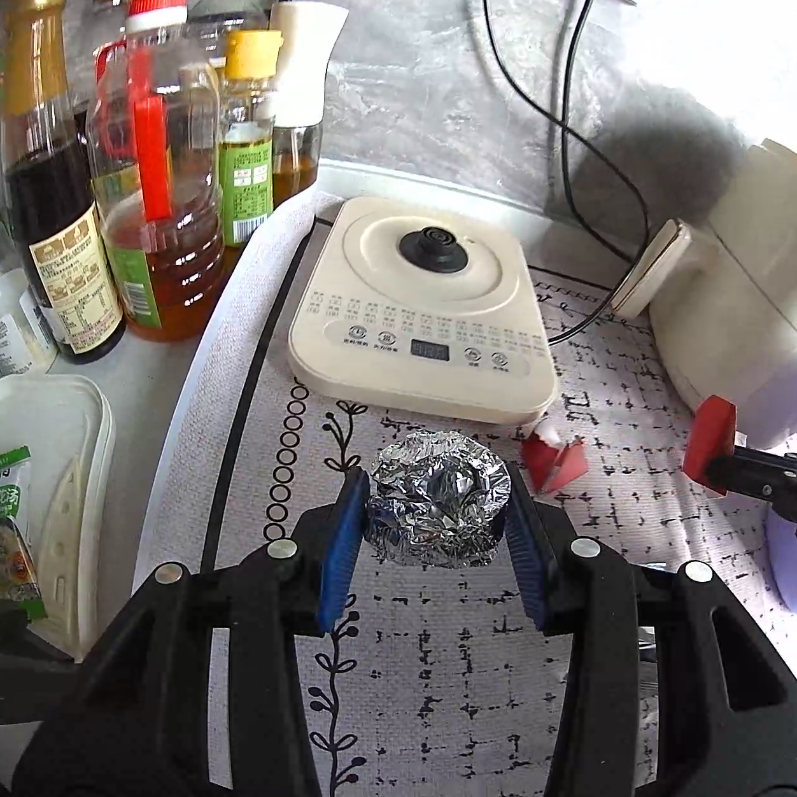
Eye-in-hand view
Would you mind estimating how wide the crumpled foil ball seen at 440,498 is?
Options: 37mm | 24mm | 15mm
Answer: 37mm
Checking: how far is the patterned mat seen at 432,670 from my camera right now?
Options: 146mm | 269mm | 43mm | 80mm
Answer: 146mm
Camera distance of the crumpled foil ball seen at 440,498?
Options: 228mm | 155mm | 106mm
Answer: 106mm
